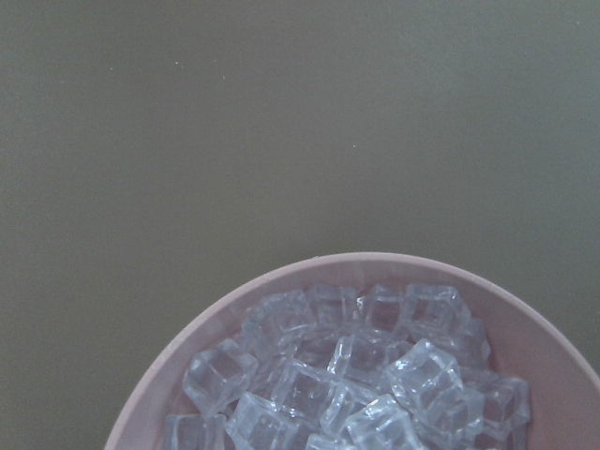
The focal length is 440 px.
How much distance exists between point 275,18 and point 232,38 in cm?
3.4

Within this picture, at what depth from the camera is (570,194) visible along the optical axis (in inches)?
11.43

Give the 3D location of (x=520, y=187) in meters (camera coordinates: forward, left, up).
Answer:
(0.289, -0.146, 0.027)

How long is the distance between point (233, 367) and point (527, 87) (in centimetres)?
27.7

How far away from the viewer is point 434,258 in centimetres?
27.3

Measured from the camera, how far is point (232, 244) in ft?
0.875

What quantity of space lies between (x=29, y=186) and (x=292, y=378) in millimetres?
202

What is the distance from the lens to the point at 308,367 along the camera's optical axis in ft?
0.620

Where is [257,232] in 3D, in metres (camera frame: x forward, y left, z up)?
(0.269, 0.027, -0.003)

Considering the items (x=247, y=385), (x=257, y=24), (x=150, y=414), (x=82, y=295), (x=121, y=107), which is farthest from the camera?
(x=257, y=24)

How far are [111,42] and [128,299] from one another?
0.573 feet

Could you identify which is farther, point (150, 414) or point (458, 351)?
point (458, 351)

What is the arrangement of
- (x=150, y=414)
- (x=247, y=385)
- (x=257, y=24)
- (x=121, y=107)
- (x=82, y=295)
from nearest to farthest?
(x=150, y=414) → (x=247, y=385) → (x=82, y=295) → (x=121, y=107) → (x=257, y=24)

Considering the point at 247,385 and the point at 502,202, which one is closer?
the point at 247,385

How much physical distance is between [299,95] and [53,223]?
0.573 ft

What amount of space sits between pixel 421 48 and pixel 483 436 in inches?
9.86

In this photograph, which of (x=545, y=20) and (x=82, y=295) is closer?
(x=82, y=295)

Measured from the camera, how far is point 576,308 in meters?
0.271

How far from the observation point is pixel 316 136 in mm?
288

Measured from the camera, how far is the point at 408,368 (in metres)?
0.184

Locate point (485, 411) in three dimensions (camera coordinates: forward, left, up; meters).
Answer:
(0.186, -0.079, -0.079)

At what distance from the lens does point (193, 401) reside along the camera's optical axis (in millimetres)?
175

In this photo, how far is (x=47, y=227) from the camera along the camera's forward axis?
262mm
